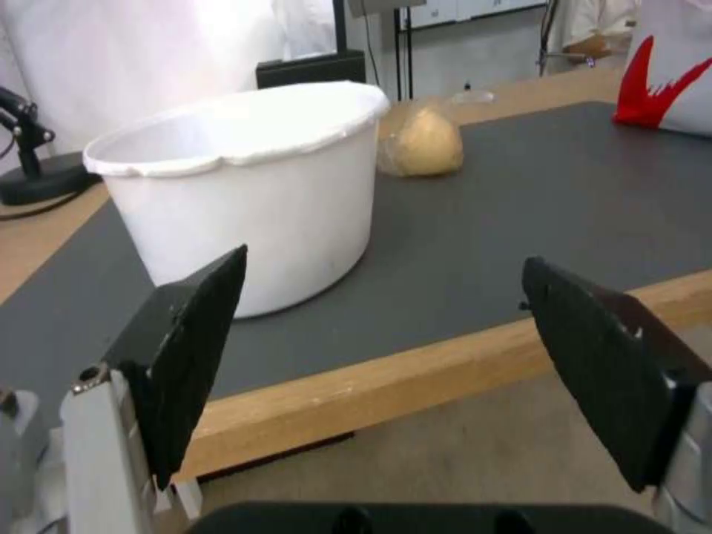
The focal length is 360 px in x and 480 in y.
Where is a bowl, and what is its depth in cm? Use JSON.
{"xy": [252, 193], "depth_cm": 22.0}
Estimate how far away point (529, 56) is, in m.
3.164
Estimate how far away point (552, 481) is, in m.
1.025
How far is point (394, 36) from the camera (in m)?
2.584
